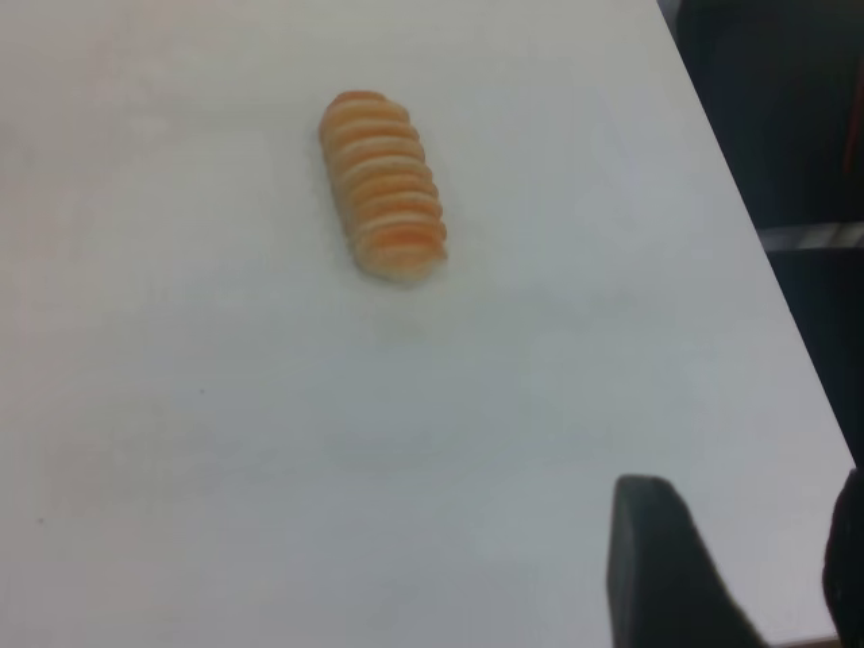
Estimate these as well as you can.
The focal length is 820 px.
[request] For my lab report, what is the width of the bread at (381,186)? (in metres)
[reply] roughly 0.064 m
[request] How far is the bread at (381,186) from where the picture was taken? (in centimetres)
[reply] roughly 49.8 cm
